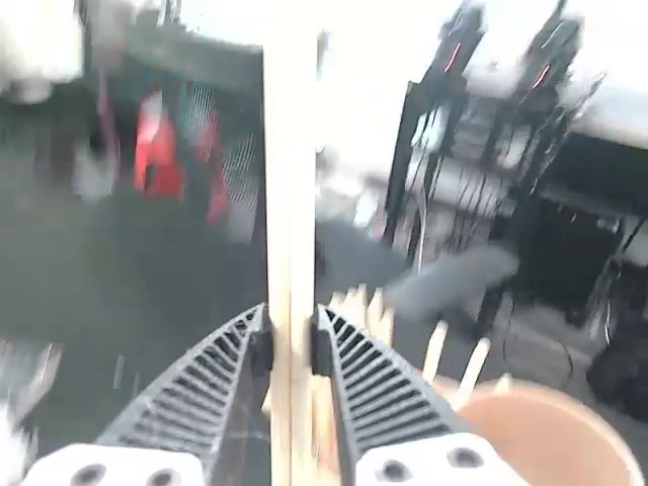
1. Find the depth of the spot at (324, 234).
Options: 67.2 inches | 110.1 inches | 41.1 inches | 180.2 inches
41.1 inches
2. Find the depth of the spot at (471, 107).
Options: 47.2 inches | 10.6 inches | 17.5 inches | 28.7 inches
47.2 inches
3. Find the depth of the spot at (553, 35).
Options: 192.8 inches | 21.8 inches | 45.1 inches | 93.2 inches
45.1 inches
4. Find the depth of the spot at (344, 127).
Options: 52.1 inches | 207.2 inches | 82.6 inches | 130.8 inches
82.6 inches
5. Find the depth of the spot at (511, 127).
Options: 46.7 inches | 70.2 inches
46.7 inches
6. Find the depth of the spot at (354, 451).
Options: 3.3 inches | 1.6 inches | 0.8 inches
3.3 inches
